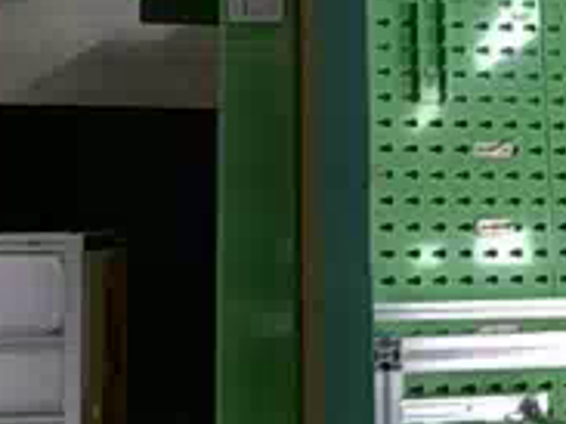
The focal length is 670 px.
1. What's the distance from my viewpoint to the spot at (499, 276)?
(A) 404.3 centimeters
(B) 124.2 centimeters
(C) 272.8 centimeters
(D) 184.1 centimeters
(B) 124.2 centimeters
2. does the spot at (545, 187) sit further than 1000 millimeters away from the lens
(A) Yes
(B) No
(A) Yes
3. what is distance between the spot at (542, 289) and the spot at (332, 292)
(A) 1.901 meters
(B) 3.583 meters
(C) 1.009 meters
(C) 1.009 meters
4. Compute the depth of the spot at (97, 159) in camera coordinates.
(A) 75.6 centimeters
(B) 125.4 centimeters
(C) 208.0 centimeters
(B) 125.4 centimeters
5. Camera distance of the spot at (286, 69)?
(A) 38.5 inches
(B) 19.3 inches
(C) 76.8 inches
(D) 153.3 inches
(B) 19.3 inches
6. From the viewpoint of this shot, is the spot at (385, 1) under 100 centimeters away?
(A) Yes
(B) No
(B) No
